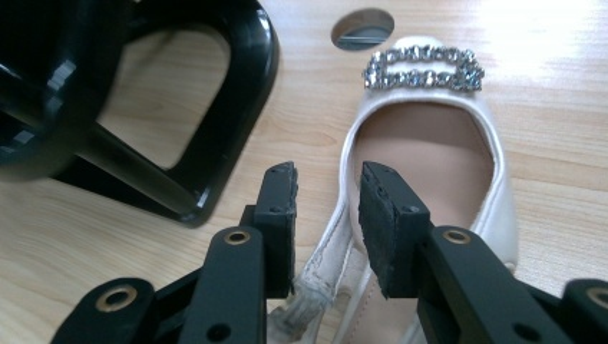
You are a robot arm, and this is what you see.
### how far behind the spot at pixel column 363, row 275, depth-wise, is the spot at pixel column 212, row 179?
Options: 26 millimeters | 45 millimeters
45 millimeters

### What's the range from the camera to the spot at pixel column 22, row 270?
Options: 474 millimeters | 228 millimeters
228 millimeters

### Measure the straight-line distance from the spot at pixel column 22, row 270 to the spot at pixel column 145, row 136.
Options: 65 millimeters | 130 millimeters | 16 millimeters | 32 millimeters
130 millimeters

